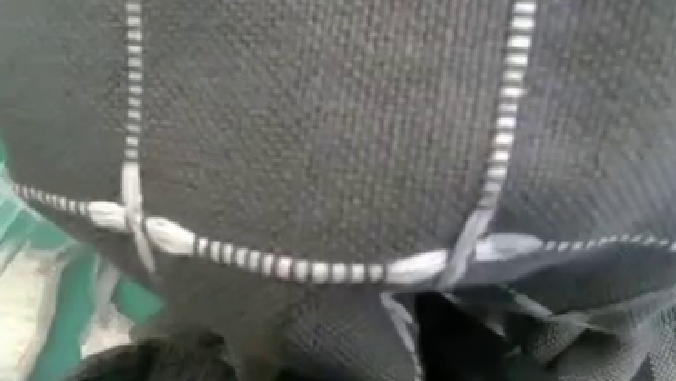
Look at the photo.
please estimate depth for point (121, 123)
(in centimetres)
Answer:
7.0cm
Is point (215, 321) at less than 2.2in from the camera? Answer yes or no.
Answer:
no
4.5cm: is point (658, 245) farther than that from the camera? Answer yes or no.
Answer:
yes
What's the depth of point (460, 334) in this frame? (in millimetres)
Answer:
80mm
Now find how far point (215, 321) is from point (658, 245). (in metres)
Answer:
0.054m
